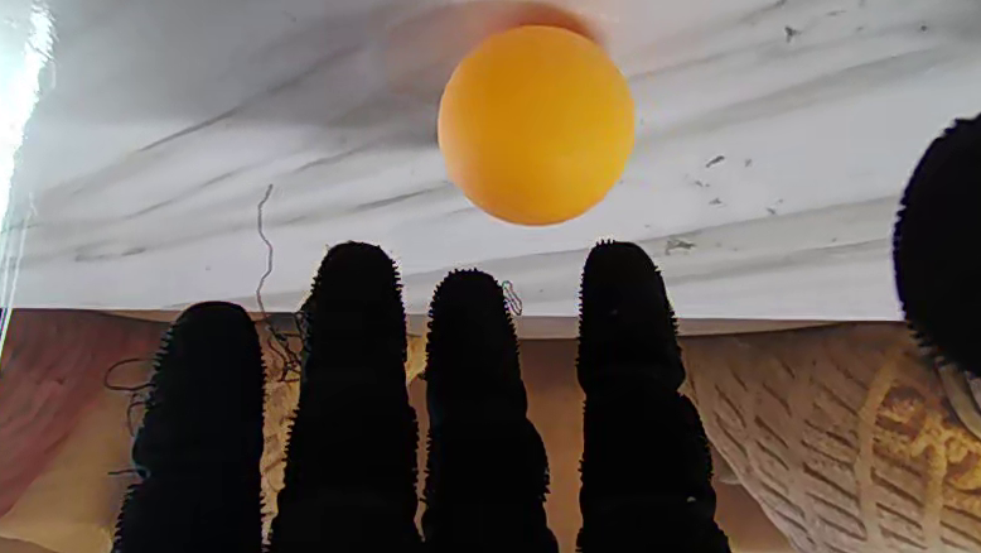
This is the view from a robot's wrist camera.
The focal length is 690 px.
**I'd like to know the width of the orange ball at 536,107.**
Somewhere near 37 millimetres.

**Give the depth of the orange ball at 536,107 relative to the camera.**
It's about 124 millimetres away.

